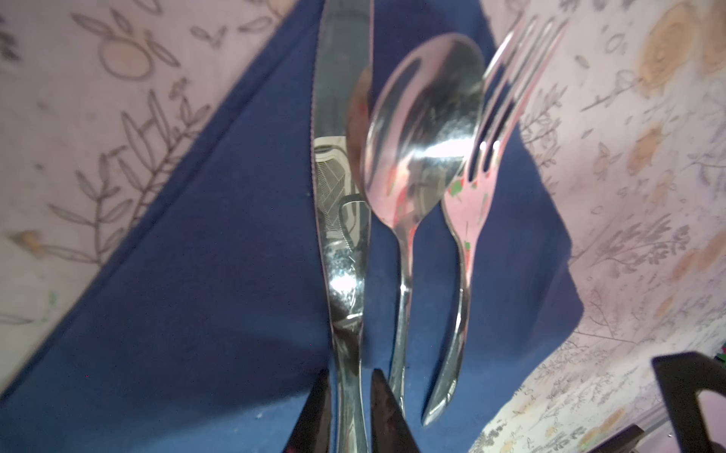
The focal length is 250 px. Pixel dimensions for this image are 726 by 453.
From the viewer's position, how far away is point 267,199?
0.064m

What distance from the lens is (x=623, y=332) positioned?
196 mm

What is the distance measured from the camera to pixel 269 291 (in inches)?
2.89

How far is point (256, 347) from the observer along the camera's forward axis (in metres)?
0.079

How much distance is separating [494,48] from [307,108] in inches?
2.32

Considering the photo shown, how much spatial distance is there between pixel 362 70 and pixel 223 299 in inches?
2.59

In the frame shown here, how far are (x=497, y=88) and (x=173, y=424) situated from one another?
0.463ft

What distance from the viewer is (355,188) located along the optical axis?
6.9cm

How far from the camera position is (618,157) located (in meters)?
0.114

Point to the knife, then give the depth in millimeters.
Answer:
(341, 219), 71 millimeters

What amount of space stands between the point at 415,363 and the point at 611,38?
0.134 m

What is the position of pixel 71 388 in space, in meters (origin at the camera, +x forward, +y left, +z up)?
(0.063, 0.071, -0.035)

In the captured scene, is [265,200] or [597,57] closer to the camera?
[265,200]

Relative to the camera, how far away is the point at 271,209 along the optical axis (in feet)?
0.213

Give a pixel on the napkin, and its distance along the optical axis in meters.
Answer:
(197, 275), 0.064 meters

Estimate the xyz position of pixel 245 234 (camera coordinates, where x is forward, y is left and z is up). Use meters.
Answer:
(0.065, 0.027, 0.001)

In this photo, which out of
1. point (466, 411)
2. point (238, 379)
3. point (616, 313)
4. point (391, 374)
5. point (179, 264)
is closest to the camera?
point (179, 264)

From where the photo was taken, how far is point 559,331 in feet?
0.496

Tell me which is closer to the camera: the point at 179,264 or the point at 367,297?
the point at 179,264
